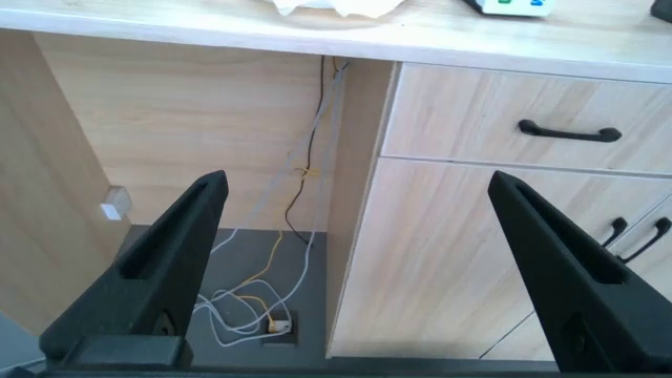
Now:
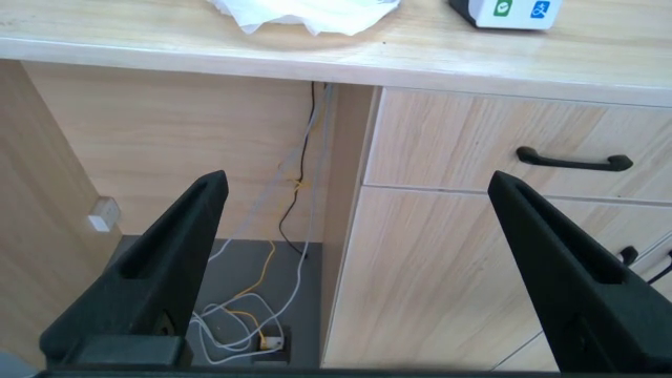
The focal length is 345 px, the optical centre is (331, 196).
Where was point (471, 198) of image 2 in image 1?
[477, 170]
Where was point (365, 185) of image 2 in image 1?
[383, 156]
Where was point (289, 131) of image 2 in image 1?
[298, 121]
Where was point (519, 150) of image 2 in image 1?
[521, 122]
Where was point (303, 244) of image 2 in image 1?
[309, 233]
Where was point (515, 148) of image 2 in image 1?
[517, 121]
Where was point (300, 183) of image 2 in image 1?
[308, 170]
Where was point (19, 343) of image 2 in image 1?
[39, 324]
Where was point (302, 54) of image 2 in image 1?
[333, 33]
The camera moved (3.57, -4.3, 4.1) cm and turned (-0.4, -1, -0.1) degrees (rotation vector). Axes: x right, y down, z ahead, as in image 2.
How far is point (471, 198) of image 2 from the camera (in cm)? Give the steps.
Same point in image 1: (477, 170)
Lens distortion: small
With the camera's turn undone = (477, 170) rotated by (0.4, 1, 0.1) degrees = (484, 168)
Parallax in y = 168 - 198 = -30 px
Pixels from centre = 168 - 196 = -28 px
Depth = (focal length * move down - pixels from centre * move ahead) / parallax = (345 * (-4.3) - (-28) * 4.1) / (-30) = (-1483.5 - (-114.8)) / (-30) = -1368.7 / (-30) = 45.6 cm
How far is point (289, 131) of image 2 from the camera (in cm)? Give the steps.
Same point in image 1: (298, 121)
Lens distortion: small
With the camera's turn undone = (298, 121) rotated by (0.4, 1, 0.1) degrees = (304, 119)
Parallax in x = 304 - 289 = 15 px
Pixels from centre = 304 - 331 = -27 px
Depth = (focal length * move right - pixels from centre * move ahead) / parallax = (345 * 3.57 - (-27) * 4.1) / 15 = (1231.65 - (-110.7)) / 15 = 1342.35 / 15 = 89.5 cm
